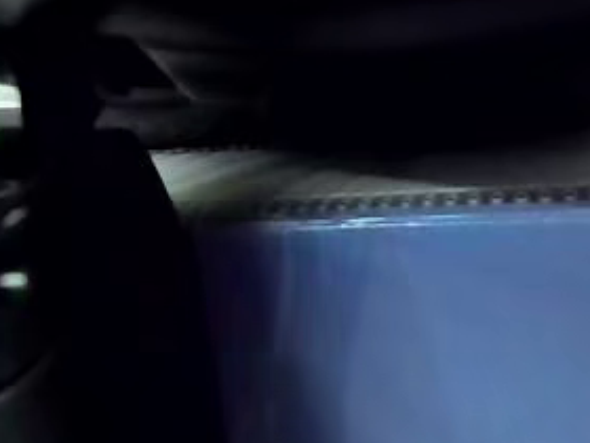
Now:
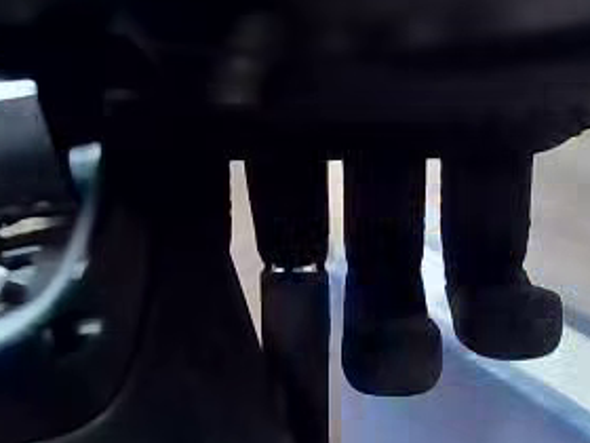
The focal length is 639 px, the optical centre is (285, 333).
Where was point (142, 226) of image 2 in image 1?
on the gripper
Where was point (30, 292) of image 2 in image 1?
moved
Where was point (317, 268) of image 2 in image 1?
moved
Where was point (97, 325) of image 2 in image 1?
on the gripper
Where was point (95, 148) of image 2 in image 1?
moved
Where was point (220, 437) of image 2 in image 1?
on the gripper
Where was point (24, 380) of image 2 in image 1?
on the gripper
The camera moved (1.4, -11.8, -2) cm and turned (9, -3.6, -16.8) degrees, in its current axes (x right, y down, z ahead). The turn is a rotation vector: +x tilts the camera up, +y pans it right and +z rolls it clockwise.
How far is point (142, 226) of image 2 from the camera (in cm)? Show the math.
Same point in image 1: it moves with the camera, so can't triangulate
Estimated depth ≈ 5.4 cm
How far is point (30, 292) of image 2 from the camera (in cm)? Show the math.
Same point in image 1: it moved, so can't triangulate
Estimated depth ≈ 4.7 cm
